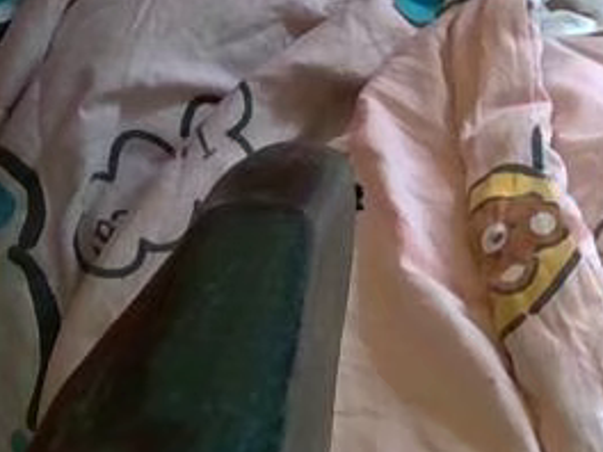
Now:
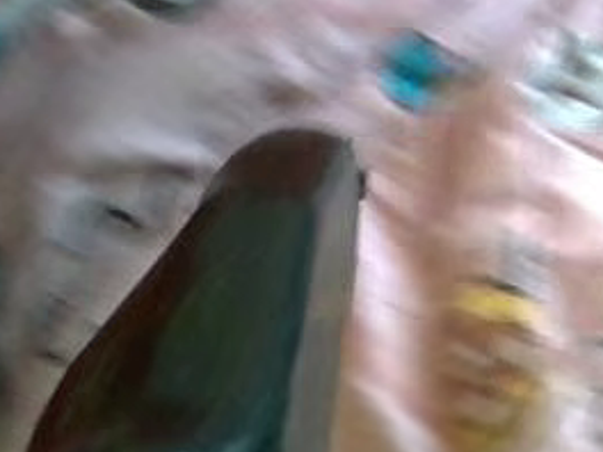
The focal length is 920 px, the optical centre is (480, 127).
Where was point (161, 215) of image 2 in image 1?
[192, 136]
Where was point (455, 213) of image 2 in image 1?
[472, 116]
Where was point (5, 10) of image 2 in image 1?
out of view
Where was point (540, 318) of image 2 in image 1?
[560, 194]
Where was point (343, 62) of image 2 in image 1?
out of view
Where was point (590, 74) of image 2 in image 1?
out of view
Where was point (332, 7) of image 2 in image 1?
out of view
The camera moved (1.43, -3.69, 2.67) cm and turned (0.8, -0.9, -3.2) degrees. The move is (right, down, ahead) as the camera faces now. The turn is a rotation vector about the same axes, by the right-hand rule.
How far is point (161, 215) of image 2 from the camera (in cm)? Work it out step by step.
Match in image 1: (192, 136)
Lens distortion: small
Without the rotation = (192, 136) rotated by (-0.8, 0.9, 3.2) degrees = (207, 133)
Parallax in y = 133 − 215 = -82 px
Pixels from centre = 133 − 127 = 6 px
Depth = (focal length × move down − pixels from centre × move ahead) ÷ parallax = (920 × (-3.69) − 6 × 2.67) ÷ (-82) = (-3394.8 − 16.02) ÷ (-82) = -3410.82 ÷ (-82) = 41.6 cm
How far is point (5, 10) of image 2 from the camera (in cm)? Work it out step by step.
Match in image 1: out of view, so can't triangulate
Depth ≈ 45.5 cm
